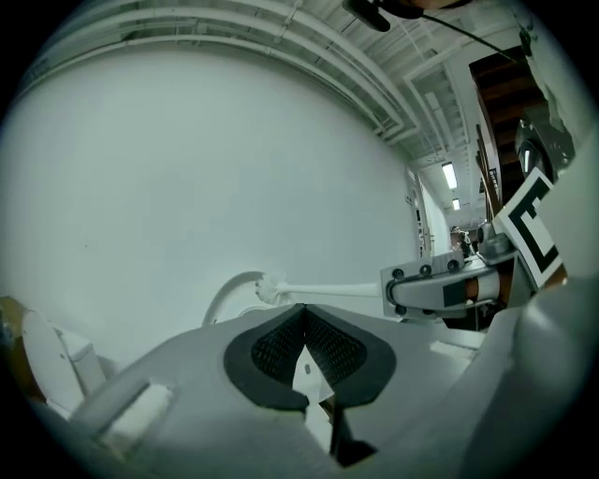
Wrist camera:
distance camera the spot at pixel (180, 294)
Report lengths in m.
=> 0.385 m
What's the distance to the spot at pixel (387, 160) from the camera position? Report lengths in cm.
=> 135.6 cm
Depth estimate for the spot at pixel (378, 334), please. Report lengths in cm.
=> 6.2 cm
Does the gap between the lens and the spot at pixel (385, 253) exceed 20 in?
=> Yep
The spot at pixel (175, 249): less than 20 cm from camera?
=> Nope
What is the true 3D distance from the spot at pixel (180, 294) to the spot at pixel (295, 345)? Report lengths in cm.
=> 52.3 cm
